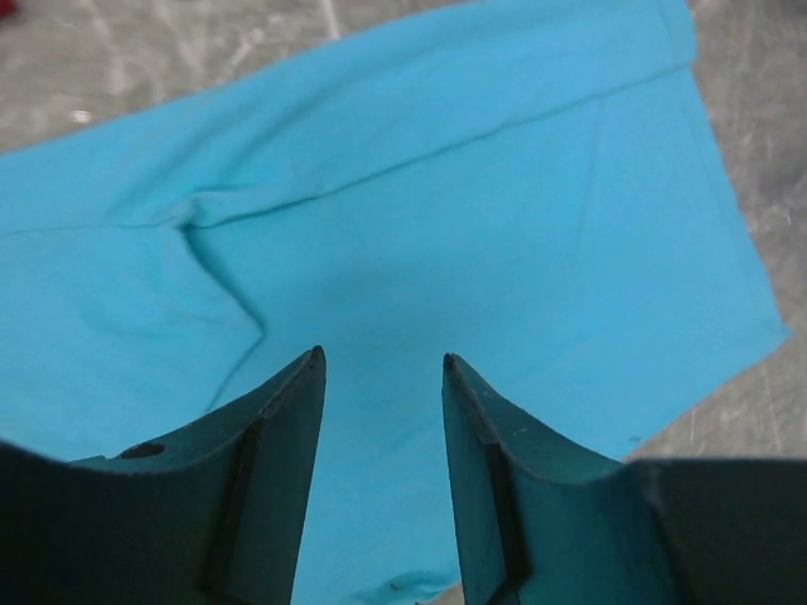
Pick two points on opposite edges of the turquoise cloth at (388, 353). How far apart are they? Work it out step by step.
Real size ≈ 32.5 cm
Endpoints: (289, 61), (454, 548)
Apparent size = √((454 − 289)² + (548 − 61)²) = 514 px
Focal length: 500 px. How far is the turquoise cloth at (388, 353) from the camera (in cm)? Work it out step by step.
Depth = focal length × real size / apparent size = 500 × 32.5 / 514 = 31.6 cm
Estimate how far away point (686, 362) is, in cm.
39.5
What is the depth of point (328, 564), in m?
0.305
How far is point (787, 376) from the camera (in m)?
0.437
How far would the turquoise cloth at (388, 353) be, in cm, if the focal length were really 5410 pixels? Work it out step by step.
Depth = focal length × real size / apparent size = 5410 × 32.5 / 514 = 342.1 cm
